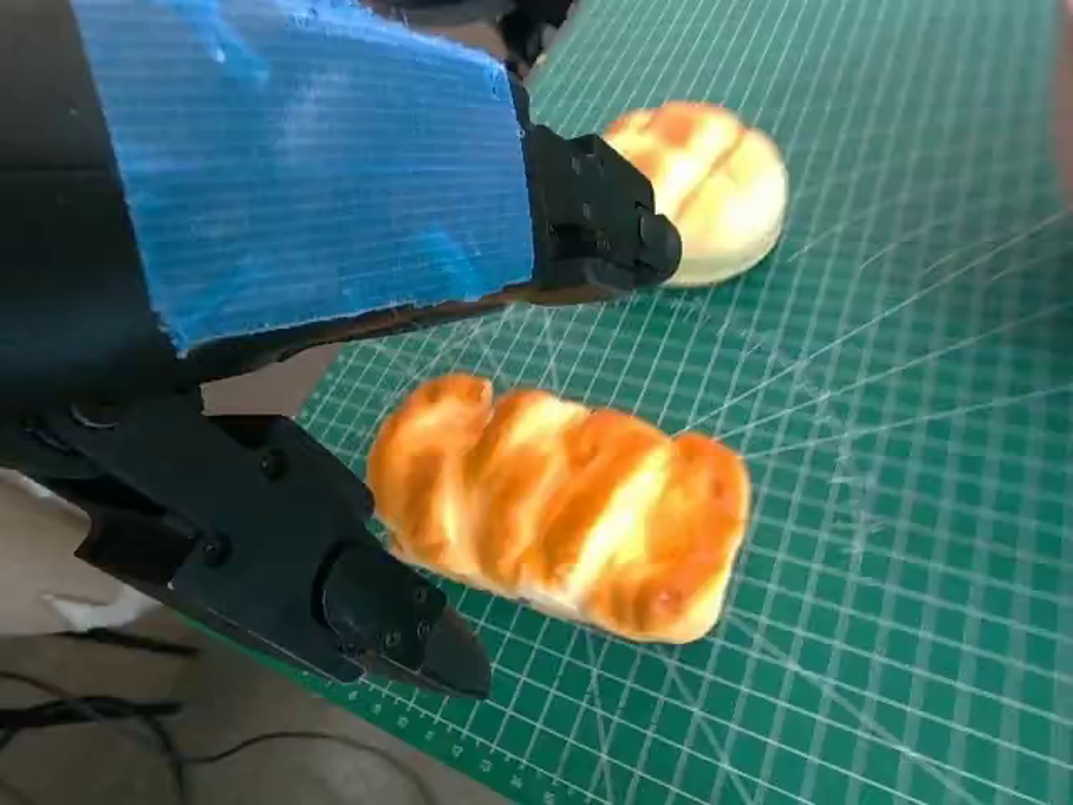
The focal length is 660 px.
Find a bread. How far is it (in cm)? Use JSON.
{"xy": [713, 168], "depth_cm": 22.8}
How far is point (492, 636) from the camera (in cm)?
19.8
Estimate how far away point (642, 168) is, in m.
0.228
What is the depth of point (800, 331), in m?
0.230
